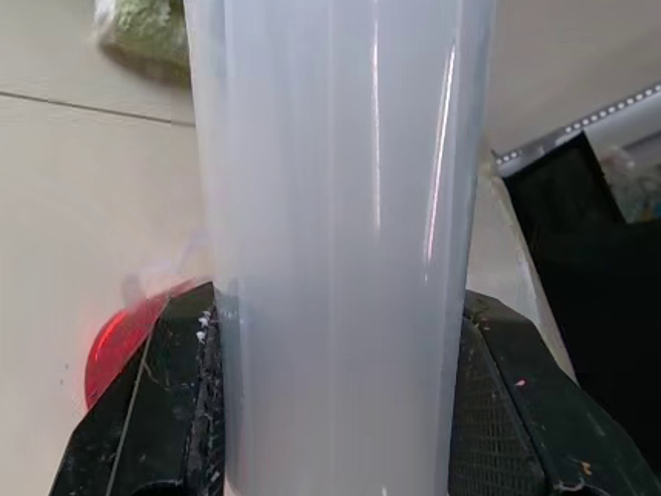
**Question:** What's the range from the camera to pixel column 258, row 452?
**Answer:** approx. 0.080 m

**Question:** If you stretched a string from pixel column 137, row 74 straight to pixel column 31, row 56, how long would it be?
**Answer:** approx. 0.059 m

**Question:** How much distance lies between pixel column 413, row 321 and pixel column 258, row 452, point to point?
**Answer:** approx. 0.027 m

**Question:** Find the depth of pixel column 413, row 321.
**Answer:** approx. 0.075 m

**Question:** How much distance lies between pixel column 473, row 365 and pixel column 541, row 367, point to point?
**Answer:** approx. 0.008 m

